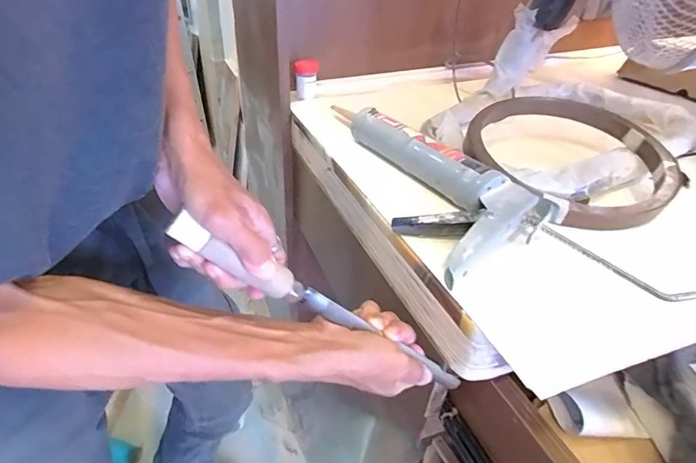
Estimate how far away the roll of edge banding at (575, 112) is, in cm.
49.3
